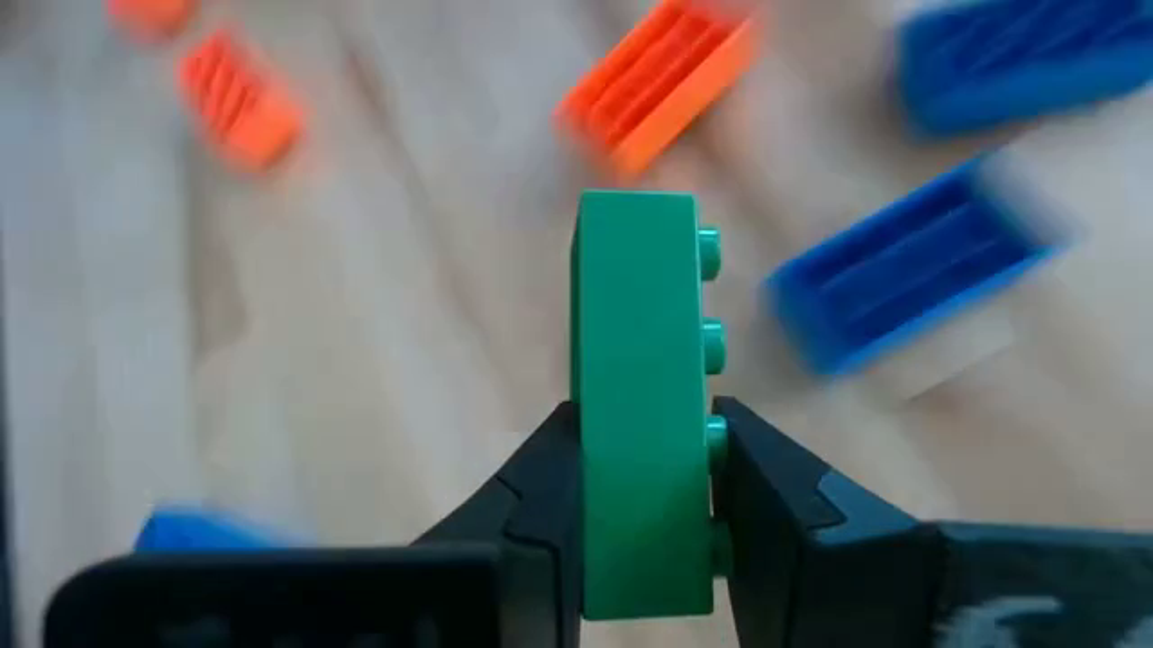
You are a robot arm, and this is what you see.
Question: To grasp the blue block seen at (943, 249), what opening width is needed?
Answer: 0.033 m.

Question: Can I get the width of the green block seen at (645, 342)?
Answer: 0.019 m.

Question: I'm trying to figure out if the blue block seen at (943, 249) or the small studded orange plastic brick seen at (681, 56) is closer to the camera. Which?
Answer: The blue block.

Question: Find the depth of the green block seen at (645, 342).
Answer: 0.093 m.

Question: What's the spatial distance between the green block seen at (645, 342) and the blue block seen at (943, 249)?
Answer: 0.111 m.

Question: What's the biggest dimension of the green block seen at (645, 342)?
Answer: 0.066 m.

